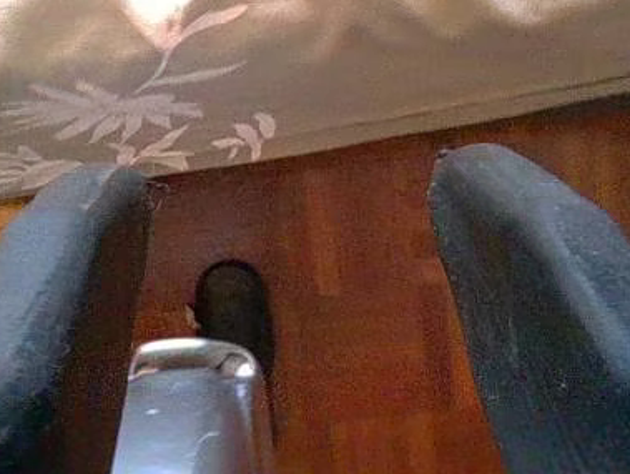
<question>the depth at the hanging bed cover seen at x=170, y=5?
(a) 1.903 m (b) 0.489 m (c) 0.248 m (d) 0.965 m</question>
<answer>c</answer>
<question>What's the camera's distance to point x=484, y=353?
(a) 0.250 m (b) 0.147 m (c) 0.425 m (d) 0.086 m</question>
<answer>d</answer>
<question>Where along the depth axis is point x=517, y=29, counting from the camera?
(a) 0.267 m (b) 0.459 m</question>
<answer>a</answer>
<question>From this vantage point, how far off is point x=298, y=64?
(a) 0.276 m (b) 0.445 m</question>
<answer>a</answer>
